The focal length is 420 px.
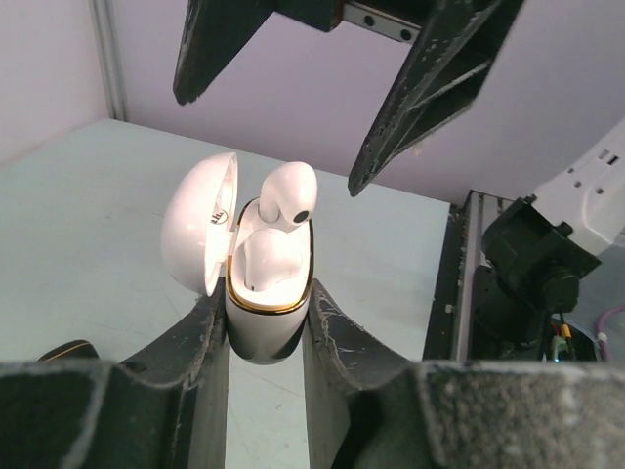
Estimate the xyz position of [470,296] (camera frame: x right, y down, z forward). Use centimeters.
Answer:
(18.9, 7.5, 52.2)

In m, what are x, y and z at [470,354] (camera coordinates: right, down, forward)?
(0.162, 0.124, 0.447)

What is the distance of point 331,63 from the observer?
0.69 meters

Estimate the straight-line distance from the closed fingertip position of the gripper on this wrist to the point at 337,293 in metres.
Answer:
0.36

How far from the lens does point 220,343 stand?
0.09 meters

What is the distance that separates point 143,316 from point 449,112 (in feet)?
1.24

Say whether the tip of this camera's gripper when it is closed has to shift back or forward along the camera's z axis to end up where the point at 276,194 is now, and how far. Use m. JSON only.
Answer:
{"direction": "back", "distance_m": 0.030}

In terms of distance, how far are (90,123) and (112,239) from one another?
40.2 centimetres

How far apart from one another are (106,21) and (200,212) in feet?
2.78

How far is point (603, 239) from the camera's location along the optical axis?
37.2 centimetres

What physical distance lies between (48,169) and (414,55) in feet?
2.27

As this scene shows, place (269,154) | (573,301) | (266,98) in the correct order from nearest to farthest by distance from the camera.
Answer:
(573,301) < (266,98) < (269,154)

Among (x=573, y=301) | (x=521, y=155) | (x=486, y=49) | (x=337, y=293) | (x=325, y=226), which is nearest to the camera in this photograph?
(x=486, y=49)

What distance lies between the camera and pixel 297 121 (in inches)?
30.01

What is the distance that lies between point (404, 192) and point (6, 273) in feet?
1.92

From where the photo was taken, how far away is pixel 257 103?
2.512 feet

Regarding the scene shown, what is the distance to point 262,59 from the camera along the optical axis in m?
0.72

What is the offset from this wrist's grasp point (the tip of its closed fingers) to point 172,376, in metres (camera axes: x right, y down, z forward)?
(-0.008, 0.005, -0.082)

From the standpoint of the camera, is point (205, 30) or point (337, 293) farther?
point (337, 293)

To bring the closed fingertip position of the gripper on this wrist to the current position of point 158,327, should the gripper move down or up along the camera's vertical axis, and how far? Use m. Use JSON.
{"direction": "down", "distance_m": 0.081}

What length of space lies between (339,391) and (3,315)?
0.49 metres

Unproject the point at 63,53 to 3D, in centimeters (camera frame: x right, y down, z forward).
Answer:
(-44.5, -32.5, 71.2)

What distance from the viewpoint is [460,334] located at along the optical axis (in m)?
0.47

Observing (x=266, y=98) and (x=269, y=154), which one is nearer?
(x=266, y=98)

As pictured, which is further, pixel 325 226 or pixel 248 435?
pixel 325 226

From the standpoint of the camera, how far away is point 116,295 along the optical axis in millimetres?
459

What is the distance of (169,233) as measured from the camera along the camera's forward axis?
97mm
